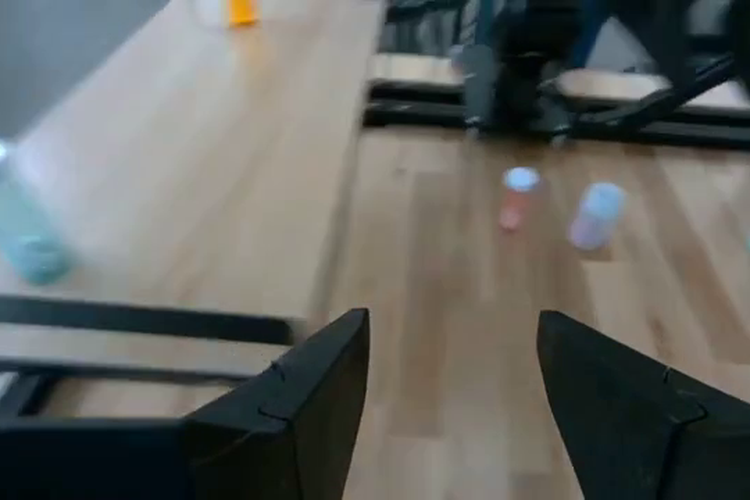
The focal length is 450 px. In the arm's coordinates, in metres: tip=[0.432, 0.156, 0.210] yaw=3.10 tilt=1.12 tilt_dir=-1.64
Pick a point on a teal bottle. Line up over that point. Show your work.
Teal bottle: at (14, 228)
Spot straight below the gripper: below the image
Error right in the image ≈ -0.172 m
Error up in the image ≈ 0.070 m
Image right, in the arm's axes = (cos(yaw), sin(yaw)) = (cos(3.10), sin(3.10)) = (-0.999, 0.042)
Image up, in the arm's axes = (-sin(yaw), cos(yaw)) = (-0.042, -0.999)
Move = error right · image right + error up · image up = -0.172 · (-0.999, 0.042) + 0.070 · (-0.042, -0.999) = (0.169, -0.077) m
New position = tip + move = (0.432, 0.156) + (0.169, -0.077) = (0.601, 0.079) m
Distance to move = √(0.169² + (-0.077)²) = 0.186 m
Lined up before moving (within 0.02 m)? 0.186 ≥ 0.02, so no
